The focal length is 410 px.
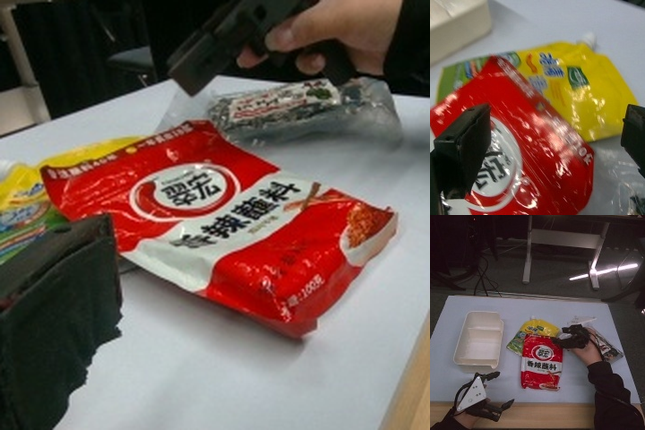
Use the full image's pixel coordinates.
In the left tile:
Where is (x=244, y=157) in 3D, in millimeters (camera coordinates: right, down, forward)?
(26, -49, 346)

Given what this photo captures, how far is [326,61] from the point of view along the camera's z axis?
32.3 cm

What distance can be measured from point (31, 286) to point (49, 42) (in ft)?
7.700

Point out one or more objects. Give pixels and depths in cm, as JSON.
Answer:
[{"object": "red packet", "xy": [235, 218], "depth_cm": 27.2}]

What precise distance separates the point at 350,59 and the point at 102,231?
0.302 meters

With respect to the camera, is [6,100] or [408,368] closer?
[408,368]

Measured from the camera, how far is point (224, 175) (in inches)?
12.69

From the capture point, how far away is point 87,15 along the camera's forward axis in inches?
85.32

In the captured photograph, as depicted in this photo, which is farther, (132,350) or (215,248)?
(215,248)

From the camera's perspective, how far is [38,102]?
70.10 inches

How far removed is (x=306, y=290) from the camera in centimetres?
20.1

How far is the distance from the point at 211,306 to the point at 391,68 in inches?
8.92

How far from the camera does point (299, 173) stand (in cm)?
35.1

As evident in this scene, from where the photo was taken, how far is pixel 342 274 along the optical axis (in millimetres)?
218

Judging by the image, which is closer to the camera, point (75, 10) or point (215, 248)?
point (215, 248)

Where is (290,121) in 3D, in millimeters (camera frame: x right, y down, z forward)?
(74, -92, 392)

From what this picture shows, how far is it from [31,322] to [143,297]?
7.15 inches

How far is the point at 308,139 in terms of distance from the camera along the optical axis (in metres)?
0.408
